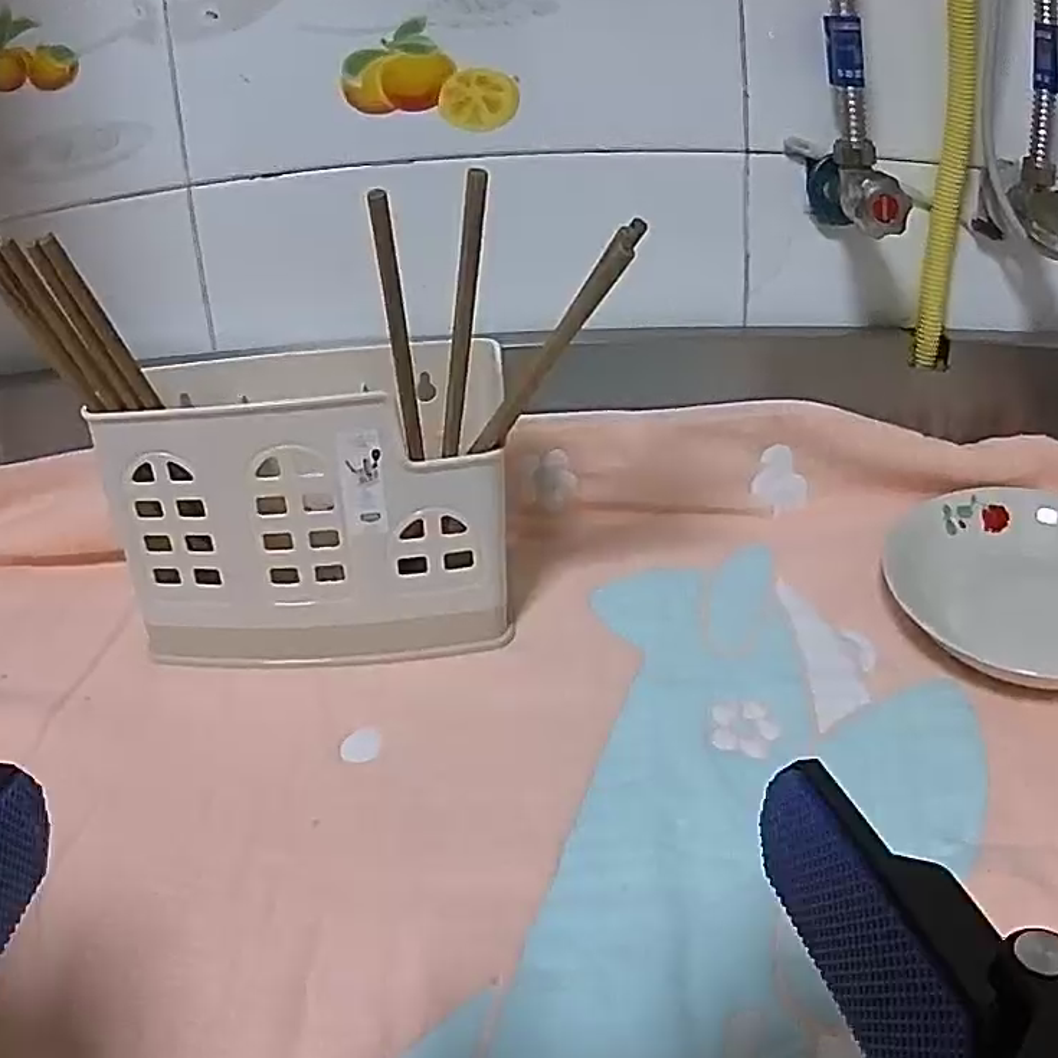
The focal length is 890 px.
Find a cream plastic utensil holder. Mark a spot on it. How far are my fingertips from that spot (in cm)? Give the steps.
Where the fingertips would meet: pixel (404, 768), depth ≈ 12.9 cm
Cream plastic utensil holder: pixel (275, 514), depth ≈ 40.5 cm
Ahead = object depth − fingertip depth = 40.5 − 12.9 = 27.6 cm
Right of the fingertips ≈ -5.7 cm
Down from the fingertips ≈ -4.1 cm
Total distance = √(ahead² + right² + down²) = √(27.6² + (-5.7)² + (-4.1)²) = 28.5 cm
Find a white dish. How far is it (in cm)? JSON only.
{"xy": [1035, 586], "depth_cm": 40.5}
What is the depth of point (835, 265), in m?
0.476
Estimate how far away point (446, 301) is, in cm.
51.6
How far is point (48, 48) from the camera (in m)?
0.454
